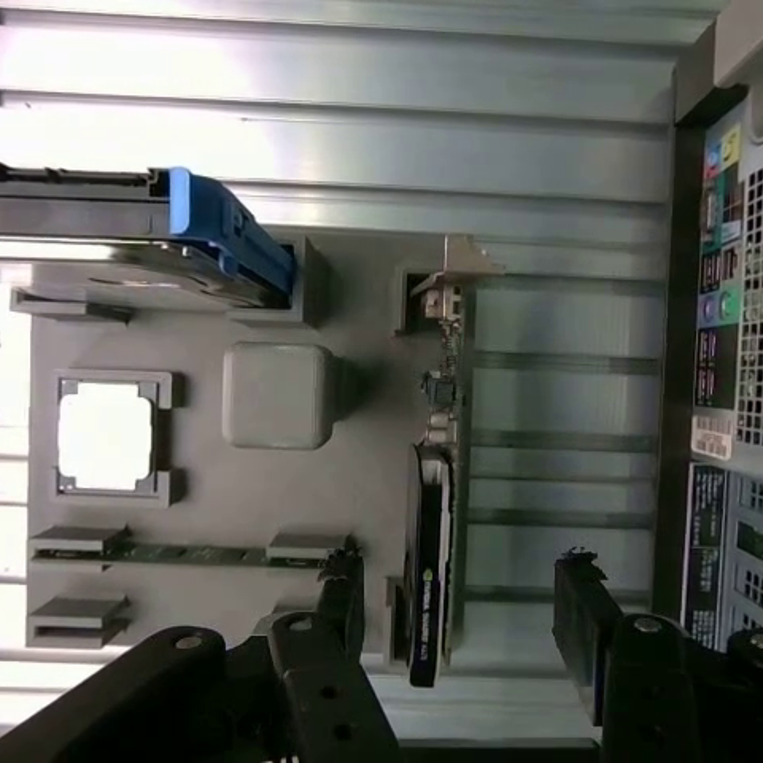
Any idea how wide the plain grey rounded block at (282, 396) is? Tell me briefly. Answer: Around 30 millimetres, I'd say.
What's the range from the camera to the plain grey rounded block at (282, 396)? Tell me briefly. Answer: Roughly 169 millimetres from the viewpoint.
